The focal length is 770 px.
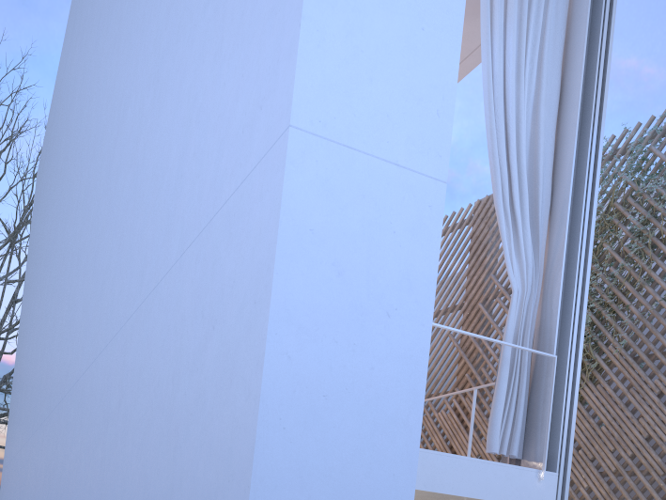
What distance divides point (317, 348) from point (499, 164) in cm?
296

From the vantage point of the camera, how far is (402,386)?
2.80 feet

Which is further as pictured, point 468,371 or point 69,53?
point 468,371

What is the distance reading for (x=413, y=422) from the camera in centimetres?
85

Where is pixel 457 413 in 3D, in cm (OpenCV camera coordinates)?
(109, 134, 667)

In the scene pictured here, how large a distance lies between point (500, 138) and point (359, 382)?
298 centimetres

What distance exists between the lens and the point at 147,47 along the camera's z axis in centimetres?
204

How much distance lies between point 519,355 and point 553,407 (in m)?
0.27

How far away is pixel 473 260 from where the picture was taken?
23.5 feet

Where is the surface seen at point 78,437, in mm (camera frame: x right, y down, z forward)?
(-709, 496, 2128)

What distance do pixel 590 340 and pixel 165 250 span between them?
4694 mm

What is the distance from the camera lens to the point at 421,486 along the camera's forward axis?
293cm

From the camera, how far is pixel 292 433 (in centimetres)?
78

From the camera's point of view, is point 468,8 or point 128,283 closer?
point 128,283

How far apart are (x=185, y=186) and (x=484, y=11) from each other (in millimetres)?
2775

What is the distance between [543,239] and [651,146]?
2501 mm

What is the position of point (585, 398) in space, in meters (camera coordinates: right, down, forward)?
(1.79, 0.99, 5.43)

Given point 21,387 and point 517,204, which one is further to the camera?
point 21,387

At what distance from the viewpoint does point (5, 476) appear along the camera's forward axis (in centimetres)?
661

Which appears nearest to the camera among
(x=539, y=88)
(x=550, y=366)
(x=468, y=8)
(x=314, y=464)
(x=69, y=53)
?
(x=314, y=464)

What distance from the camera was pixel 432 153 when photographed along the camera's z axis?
3.12ft

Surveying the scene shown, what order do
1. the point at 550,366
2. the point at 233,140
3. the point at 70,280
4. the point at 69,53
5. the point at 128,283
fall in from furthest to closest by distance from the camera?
the point at 69,53
the point at 550,366
the point at 70,280
the point at 128,283
the point at 233,140

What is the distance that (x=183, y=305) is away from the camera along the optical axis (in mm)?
1187
